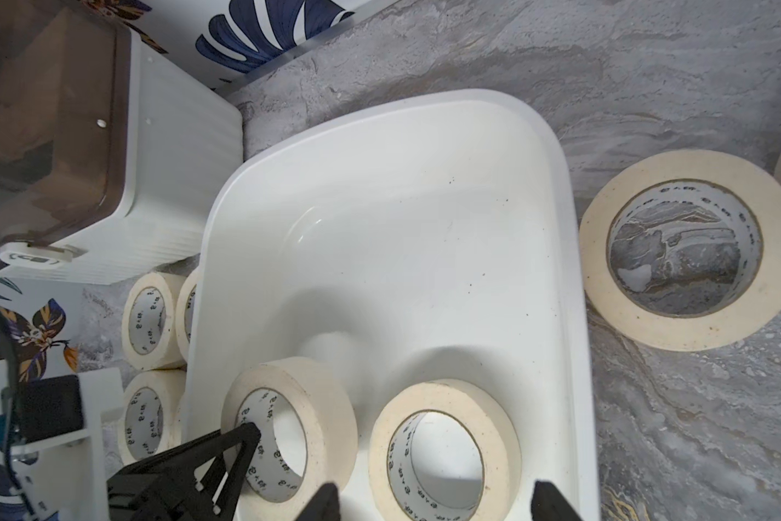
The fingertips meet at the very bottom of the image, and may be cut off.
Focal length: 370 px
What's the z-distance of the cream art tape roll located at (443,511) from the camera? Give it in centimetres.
About 29.6 cm.
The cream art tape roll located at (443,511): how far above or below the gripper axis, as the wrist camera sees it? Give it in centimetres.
Down 18.9 cm.
